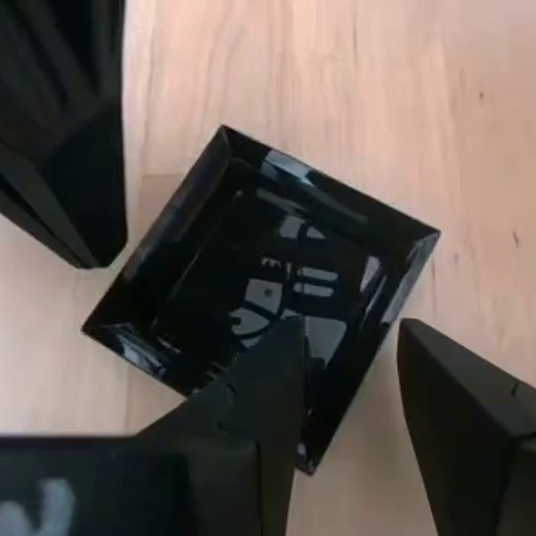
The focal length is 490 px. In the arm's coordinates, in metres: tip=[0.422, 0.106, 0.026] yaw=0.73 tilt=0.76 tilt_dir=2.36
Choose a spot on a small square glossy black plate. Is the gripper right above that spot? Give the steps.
Small square glossy black plate: pixel (264, 292)
Spot straight below the gripper: (350, 364)
Error right in the picture ≈ -0.022 m
Error up in the picture ≈ 0.019 m
Picture right, in the arm's axes = (cos(yaw), sin(yaw)) = (cos(0.73), sin(0.73)) = (0.745, 0.667)
Picture up, in the arm's axes = (-sin(yaw), cos(yaw)) = (-0.667, 0.745)
Move = error right × picture right + error up × picture up = -0.022 × (0.745, 0.667) + 0.019 × (-0.667, 0.745) = (-0.029, -0.001) m
Target = tip + move = (0.422, 0.106) + (-0.029, -0.001) = (0.393, 0.105) m
Distance to move = √((-0.029)² + (-0.001)²) = 0.029 m
Lined up (within 0.02 m)? 0.029 ≥ 0.02, so no
